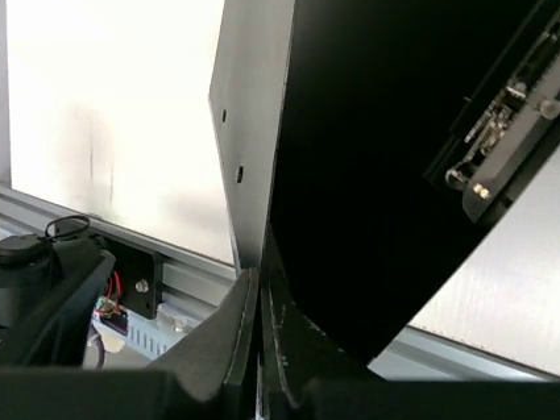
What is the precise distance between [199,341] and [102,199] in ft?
1.65

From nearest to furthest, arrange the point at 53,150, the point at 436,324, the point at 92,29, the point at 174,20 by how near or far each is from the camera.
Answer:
the point at 436,324, the point at 174,20, the point at 92,29, the point at 53,150

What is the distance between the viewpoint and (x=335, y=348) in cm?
8.8

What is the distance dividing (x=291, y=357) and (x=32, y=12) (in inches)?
26.62

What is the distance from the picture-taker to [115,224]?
547mm

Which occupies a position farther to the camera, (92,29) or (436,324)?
(92,29)

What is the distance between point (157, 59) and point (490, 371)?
0.38 m

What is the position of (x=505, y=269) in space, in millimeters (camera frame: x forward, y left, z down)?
(295, -128, 34)

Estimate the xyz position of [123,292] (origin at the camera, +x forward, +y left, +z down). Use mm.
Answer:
(528, 164, 87)

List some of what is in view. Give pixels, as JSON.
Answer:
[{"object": "thin sheet", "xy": [261, 96]}]

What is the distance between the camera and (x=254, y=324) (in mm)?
104

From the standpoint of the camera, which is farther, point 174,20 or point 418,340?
point 174,20

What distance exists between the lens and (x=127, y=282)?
0.52m

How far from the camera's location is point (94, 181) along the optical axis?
0.56 meters

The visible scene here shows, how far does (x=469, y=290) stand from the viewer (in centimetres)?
30.9

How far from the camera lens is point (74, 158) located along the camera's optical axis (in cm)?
58.7

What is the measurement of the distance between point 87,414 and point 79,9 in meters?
0.61

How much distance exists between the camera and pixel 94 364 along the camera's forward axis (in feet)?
1.96
